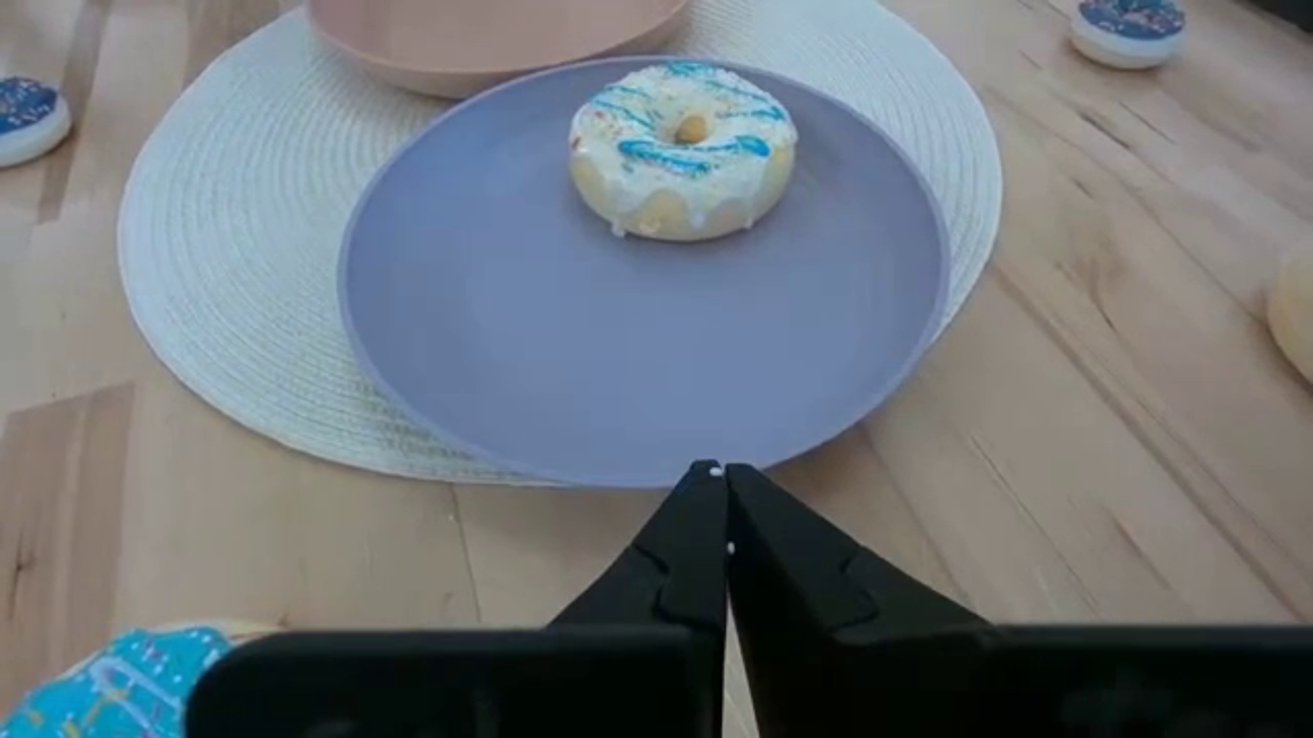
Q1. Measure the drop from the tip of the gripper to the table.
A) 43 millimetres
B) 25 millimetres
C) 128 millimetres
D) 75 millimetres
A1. D

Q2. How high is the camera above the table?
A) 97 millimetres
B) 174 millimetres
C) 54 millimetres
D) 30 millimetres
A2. B

